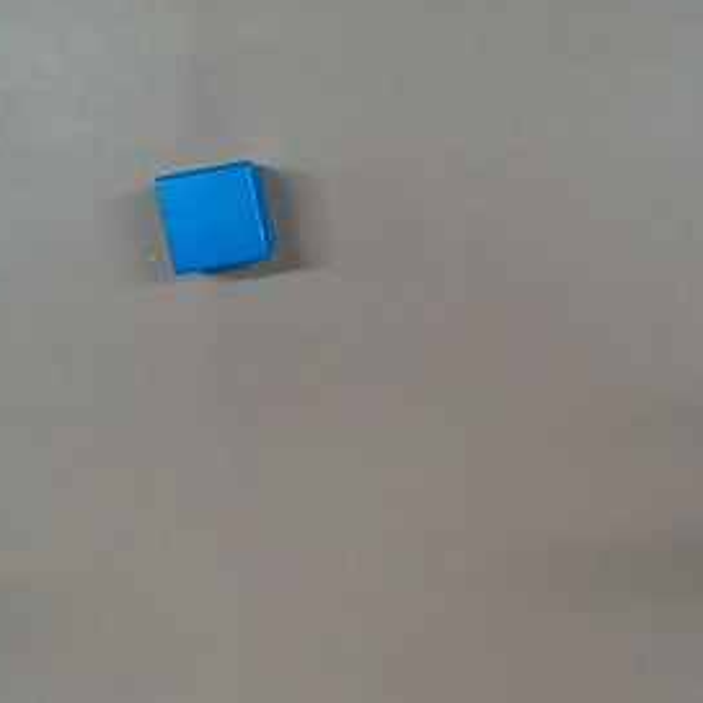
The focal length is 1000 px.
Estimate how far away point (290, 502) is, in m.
0.594
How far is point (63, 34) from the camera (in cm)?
52.2
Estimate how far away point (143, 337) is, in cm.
56.6
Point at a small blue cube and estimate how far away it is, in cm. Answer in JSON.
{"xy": [213, 208], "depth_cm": 50.3}
